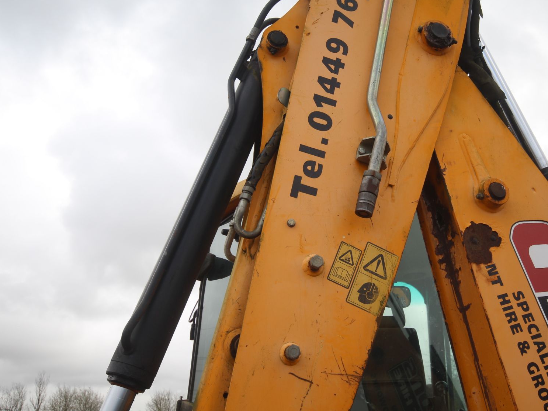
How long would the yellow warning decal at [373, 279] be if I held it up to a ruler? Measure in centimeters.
About 15.7 cm.
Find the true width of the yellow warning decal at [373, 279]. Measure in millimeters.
About 90 mm.
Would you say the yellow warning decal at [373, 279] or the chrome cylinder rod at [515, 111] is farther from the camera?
The chrome cylinder rod.
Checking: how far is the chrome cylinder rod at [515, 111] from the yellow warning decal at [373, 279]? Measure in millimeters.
About 965 mm.
